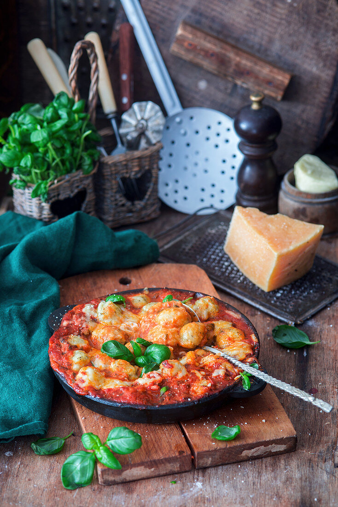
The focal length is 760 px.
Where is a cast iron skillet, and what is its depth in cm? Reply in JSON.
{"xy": [160, 409], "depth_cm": 78.6}
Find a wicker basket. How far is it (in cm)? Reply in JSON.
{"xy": [73, 182], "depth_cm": 110.5}
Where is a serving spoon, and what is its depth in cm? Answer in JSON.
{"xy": [268, 378], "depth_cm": 79.8}
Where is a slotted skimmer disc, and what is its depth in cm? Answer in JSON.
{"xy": [199, 161], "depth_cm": 128.0}
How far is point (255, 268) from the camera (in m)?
1.052
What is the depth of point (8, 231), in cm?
108.0
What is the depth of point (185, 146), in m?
1.279
